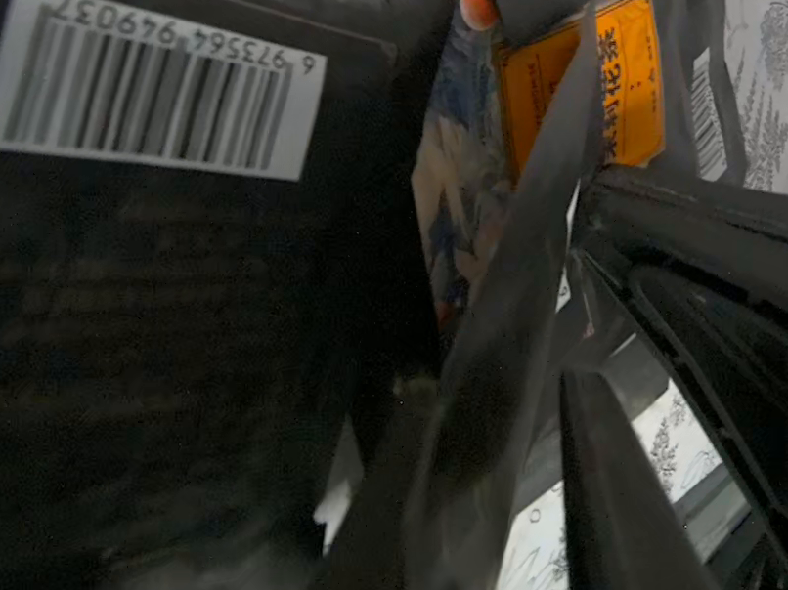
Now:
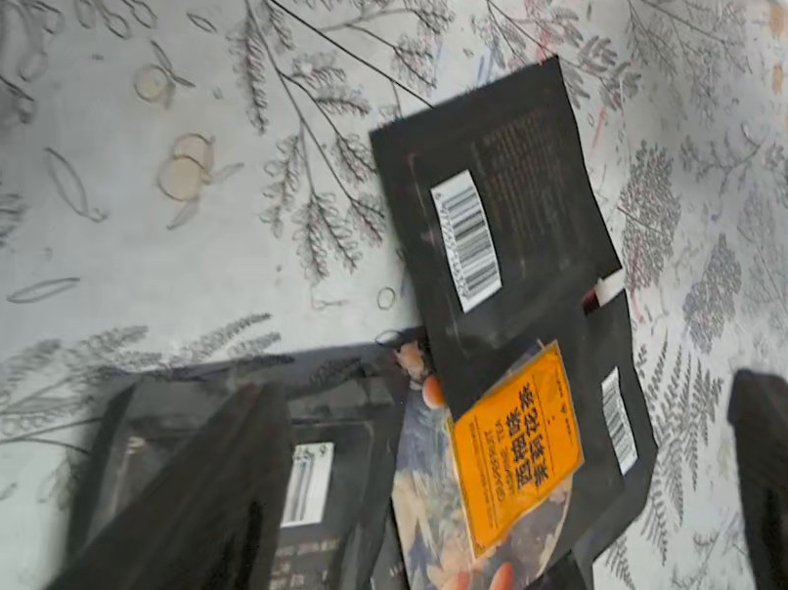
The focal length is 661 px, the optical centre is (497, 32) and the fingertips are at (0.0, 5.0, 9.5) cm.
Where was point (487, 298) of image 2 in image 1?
out of view
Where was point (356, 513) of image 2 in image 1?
[359, 173]
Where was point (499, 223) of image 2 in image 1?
out of view
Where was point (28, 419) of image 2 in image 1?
out of view
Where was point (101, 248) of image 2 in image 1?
out of view
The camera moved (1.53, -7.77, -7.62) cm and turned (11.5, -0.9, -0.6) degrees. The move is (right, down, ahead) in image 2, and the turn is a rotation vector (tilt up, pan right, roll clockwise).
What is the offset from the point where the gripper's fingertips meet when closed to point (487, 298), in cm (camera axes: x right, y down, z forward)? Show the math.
Same point in image 1: out of view, so can't triangulate
Depth ≈ 20.2 cm
Right of the camera ≈ -0.3 cm
Down from the camera ≈ 7.6 cm
From the fingertips = (right, down, depth) - fingertips = (-0.3, 7.6, 20.2) - (0.0, 5.0, 9.5) = (-0.3, 2.6, 10.7) cm
Between the fingers? no
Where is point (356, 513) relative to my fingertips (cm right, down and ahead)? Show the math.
Same point in image 1: (359, 173)
Lens distortion: small, but non-square pixels can throw off triangulation
Depth ≈ 16.5 cm
Right of the camera ≈ -3.5 cm
Down from the camera ≈ 11.3 cm
From the fingertips = (right, down, depth) - fingertips = (-3.5, 11.3, 16.5) - (0.0, 5.0, 9.5) = (-3.5, 6.3, 7.0) cm
Between the fingers? no
